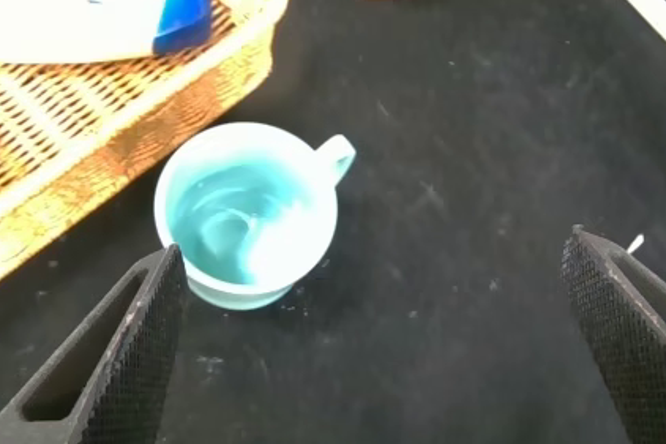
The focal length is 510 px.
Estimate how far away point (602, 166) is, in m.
0.393
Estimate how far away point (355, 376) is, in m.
0.314
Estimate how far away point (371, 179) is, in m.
0.345
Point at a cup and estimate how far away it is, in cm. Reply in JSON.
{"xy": [245, 207], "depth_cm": 30.6}
